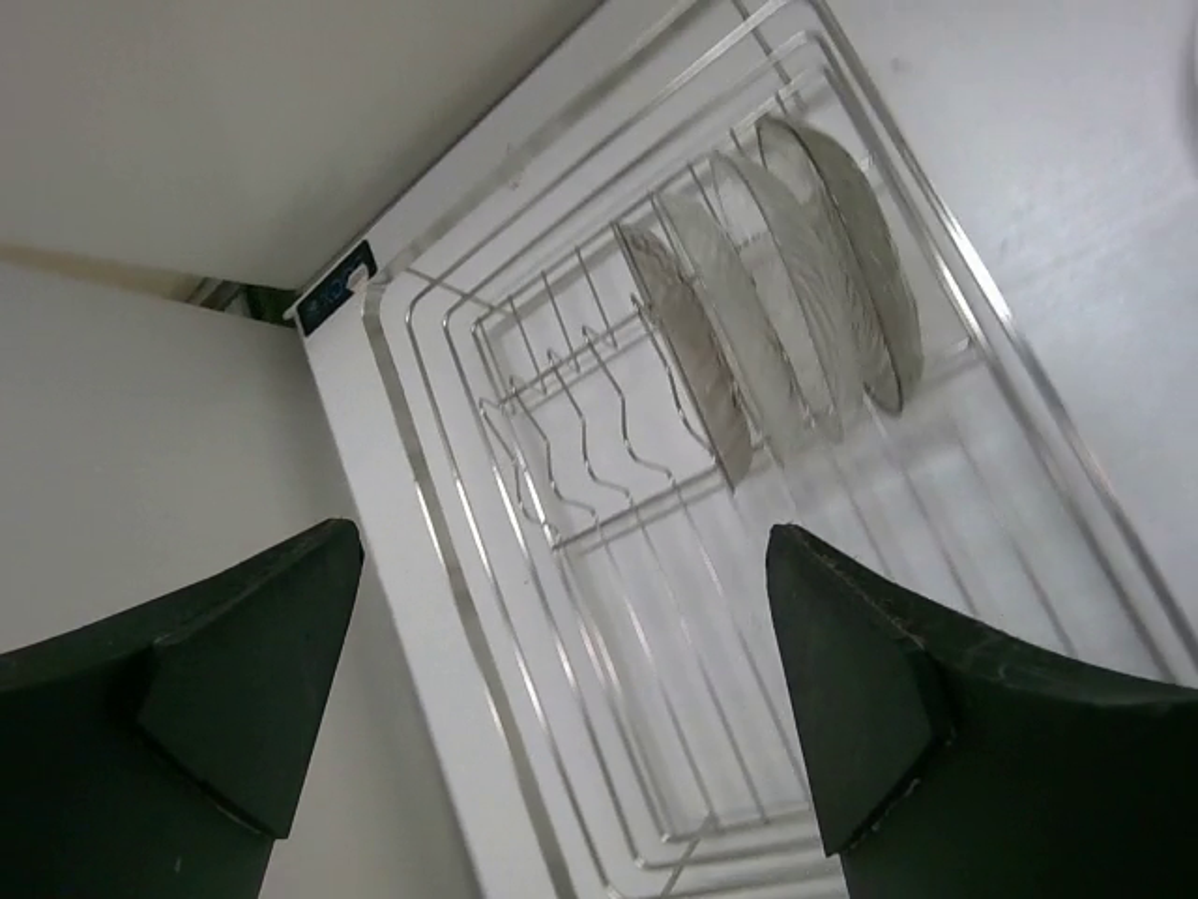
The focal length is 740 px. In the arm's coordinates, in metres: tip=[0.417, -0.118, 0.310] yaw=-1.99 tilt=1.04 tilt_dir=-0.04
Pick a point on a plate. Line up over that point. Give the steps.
Plate: at (667, 294)
Where the gripper would land: (865, 507)
Error right in the picture ≈ -0.051 m
Error up in the picture ≈ 0.093 m
Picture right, in the arm's axes = (cos(yaw), sin(yaw)) = (cos(-1.99), sin(-1.99)) = (-0.407, -0.913)
Picture up, in the arm's axes = (-sin(yaw), cos(yaw)) = (0.913, -0.407)
Move = error right · picture right + error up · picture up = -0.051 · (-0.407, -0.913) + 0.093 · (0.913, -0.407) = (0.106, 0.009) m
Target = tip + move = (0.417, -0.118) + (0.106, 0.009) = (0.523, -0.109) m
Distance to move = √(0.106² + 0.009²) = 0.106 m
Lined up to begin with (within 0.02 m)? 0.106 ≥ 0.02, so no
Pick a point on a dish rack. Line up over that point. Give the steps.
Dish rack: at (605, 557)
Where the gripper would land: (865, 507)
Error right in the picture ≈ -0.168 m
Error up in the picture ≈ -0.035 m
Picture right, in the arm's axes = (cos(yaw), sin(yaw)) = (cos(-1.99), sin(-1.99)) = (-0.407, -0.913)
Picture up, in the arm's axes = (-sin(yaw), cos(yaw)) = (0.913, -0.407)
Move = error right · picture right + error up · picture up = -0.168 · (-0.407, -0.913) + (-0.035) · (0.913, -0.407) = (0.036, 0.168) m
Target = tip + move = (0.417, -0.118) + (0.036, 0.168) = (0.453, 0.050) m
Distance to move = √(0.036² + 0.168²) = 0.172 m
Lined up to begin with (within 0.02 m)? 0.172 ≥ 0.02, so no
